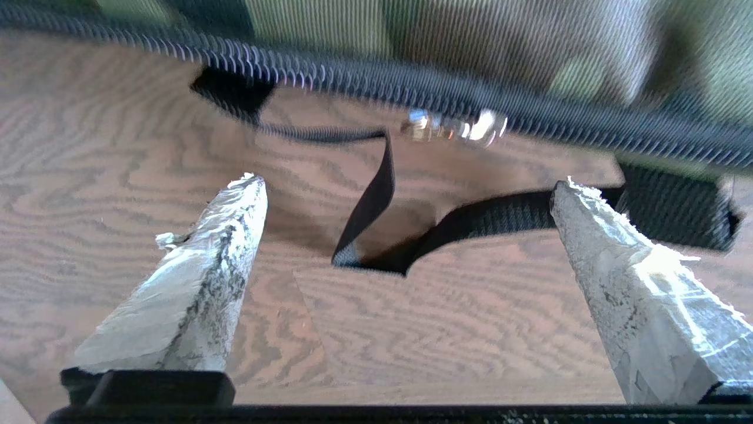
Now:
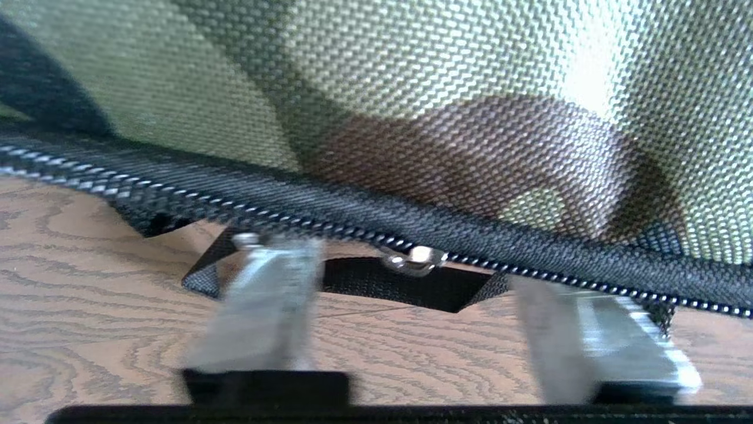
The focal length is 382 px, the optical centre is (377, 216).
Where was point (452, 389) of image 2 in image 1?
[492, 329]
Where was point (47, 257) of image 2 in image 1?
[128, 208]
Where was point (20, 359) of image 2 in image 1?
[108, 300]
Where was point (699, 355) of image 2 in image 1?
[743, 295]
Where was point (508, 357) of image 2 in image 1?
[547, 297]
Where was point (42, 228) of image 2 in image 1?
[123, 183]
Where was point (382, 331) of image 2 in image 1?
[426, 273]
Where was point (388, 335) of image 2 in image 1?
[432, 277]
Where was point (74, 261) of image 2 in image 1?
[150, 212]
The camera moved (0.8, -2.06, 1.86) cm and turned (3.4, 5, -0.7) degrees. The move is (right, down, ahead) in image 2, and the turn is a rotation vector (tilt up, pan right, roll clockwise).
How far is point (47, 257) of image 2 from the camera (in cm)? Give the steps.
Match in image 1: (128, 208)
Lens distortion: small
Corrected for the turn = (128, 208) rotated by (-3.4, -5, 0.7) degrees = (77, 227)
Disparity in x = 77 − 47 = 30 px
Pixels from centre = 77 − 377 = -300 px
Depth = (focal length × move right − pixels from centre × move ahead) ÷ disparity = (382 × 0.8 − (-300) × 1.86) ÷ 30 = (305.6 − (-558)) ÷ 30 = 863.6 ÷ 30 = 28.8 cm
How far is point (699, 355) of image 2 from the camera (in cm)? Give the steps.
Match in image 1: (743, 295)
Lens distortion: small
Corrected for the turn = (743, 295) rotated by (-3.4, -5, 0.7) degrees = (687, 316)
Disparity in y = 316 − 355 = -39 px
Pixels from centre = 316 − 216 = 100 px
Depth = (focal length × move down − pixels from centre × move ahead) ÷ disparity = (382 × (-2.06) − 100 × 1.86) ÷ (-39) = (-786.92 − 186) ÷ (-39) = -972.92 ÷ (-39) = 24.9 cm
